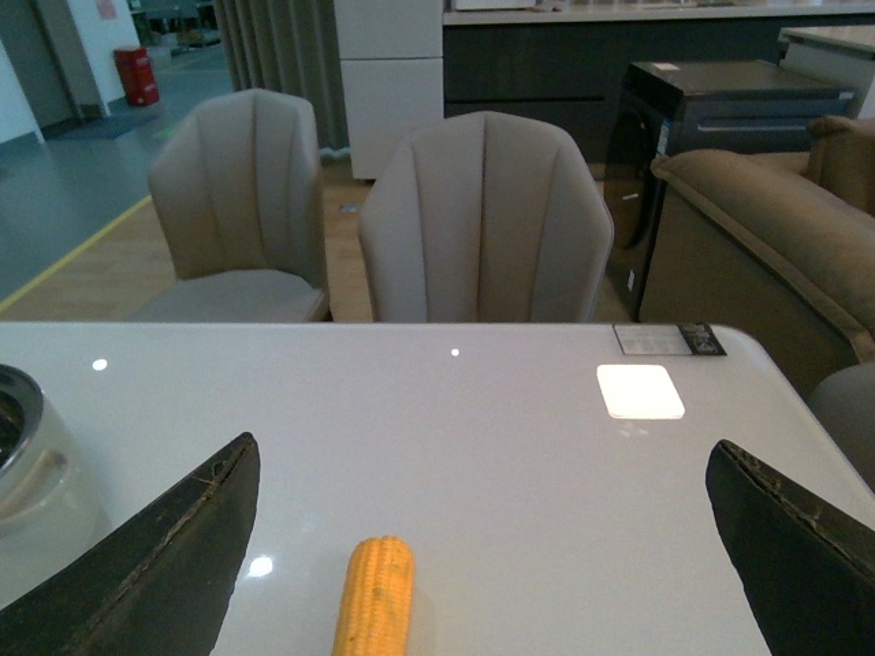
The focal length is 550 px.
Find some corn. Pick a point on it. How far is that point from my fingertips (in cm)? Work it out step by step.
Where the fingertips would meet: at (480, 456), depth ≈ 10.0 cm
Corn: at (375, 597), depth ≈ 37.1 cm
Forward = object depth − fingertip depth = 37.1 − 10.0 = 27.1 cm
Right of the fingertips ≈ -5.1 cm
Down from the fingertips ≈ 15.8 cm
Distance = √(forward² + right² + down²) = √(27.1² + (-5.1)² + 15.8²) = 31.8 cm
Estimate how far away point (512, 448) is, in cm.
58.5
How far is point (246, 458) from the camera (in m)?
0.093
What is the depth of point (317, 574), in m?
0.437
